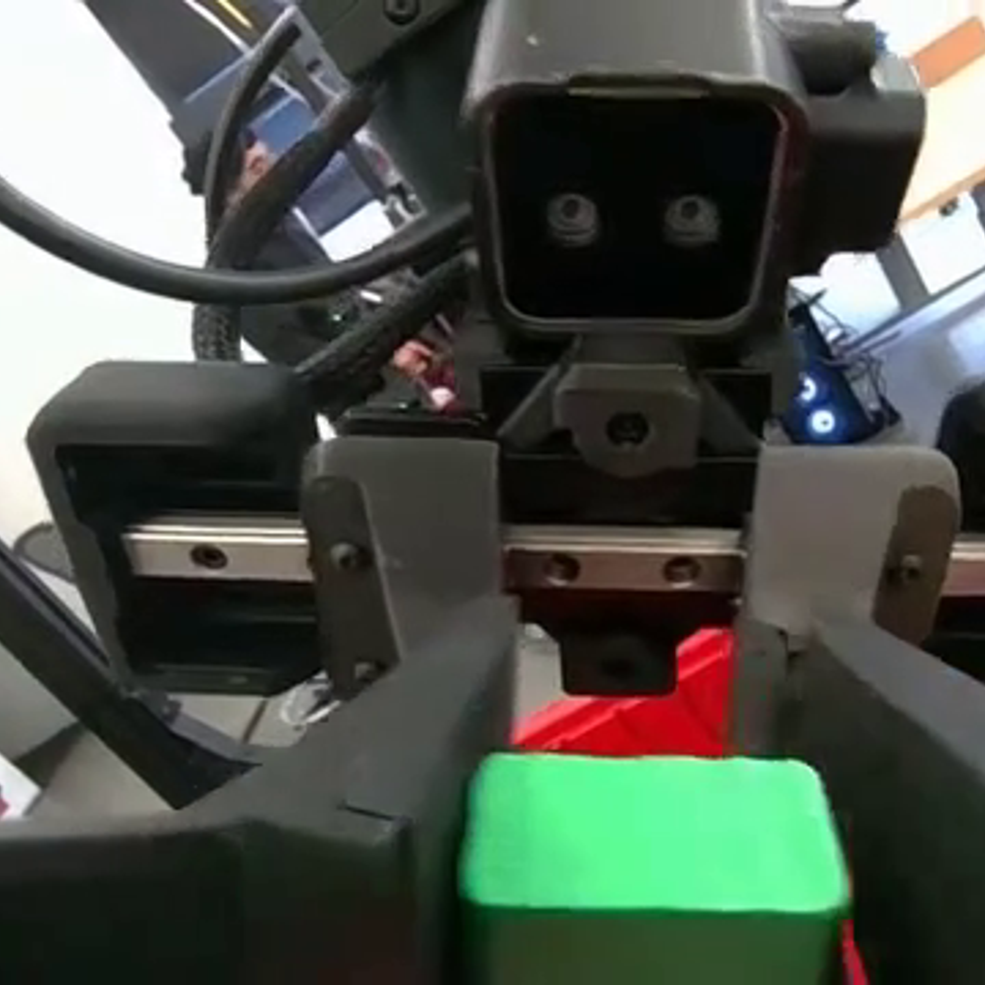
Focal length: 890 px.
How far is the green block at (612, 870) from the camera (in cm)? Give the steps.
Actual size ≈ 3.1 cm
Endpoints: (461, 870), (844, 870)
Apparent size = 844 - 461 = 383 px
Depth = focal length * actual size / apparent size = 890 * 3.1 / 383 = 7.2 cm
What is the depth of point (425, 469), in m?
0.134
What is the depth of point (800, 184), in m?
0.136
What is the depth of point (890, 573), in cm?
13.4
